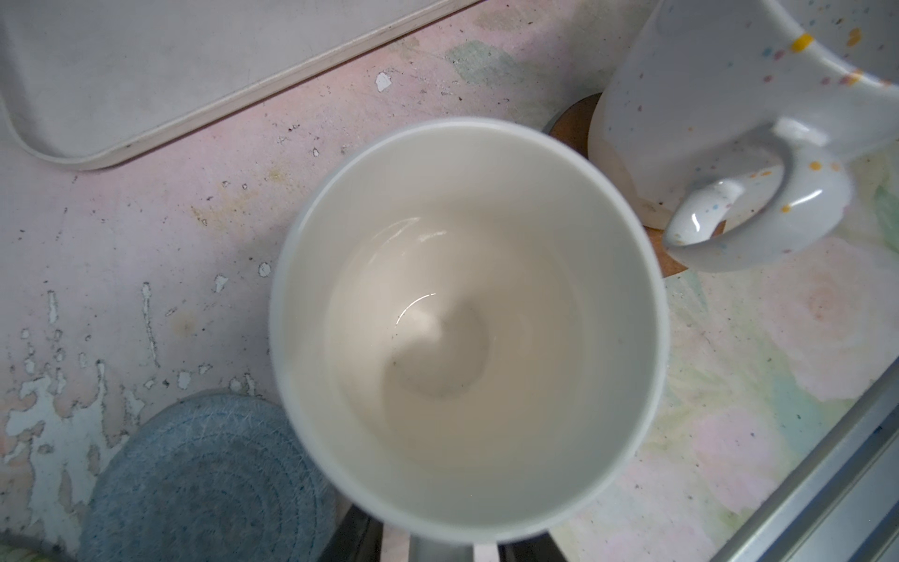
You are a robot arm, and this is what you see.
### How far must the jaws travel forward to reach the level of the blue-grey coaster located at (210, 488)?
To be level with the blue-grey coaster located at (210, 488), the gripper must still advance 0.033 m.

### Does the white cup located at (750, 94) appear on the left or right relative to the tool tip?
For alignment with the white cup located at (750, 94), the direction of travel is right.

### remaining fingertip advance to the white cup located at (750, 94)?
The forward offset of the white cup located at (750, 94) from the gripper's fingertips along the approach axis is 0.050 m.

### Tell me the horizontal and vertical moves to align the end effector with the blue-grey coaster located at (210, 488).
The alignment correction needed for the blue-grey coaster located at (210, 488) in the gripper's own frame is 0.102 m to the left and 0.046 m down.

### Given the wrist camera frame, should the end effector be moved up or down to point directly at the white cup located at (750, 94)?
To point right at the white cup located at (750, 94), the image-frame shift for the gripper is up.

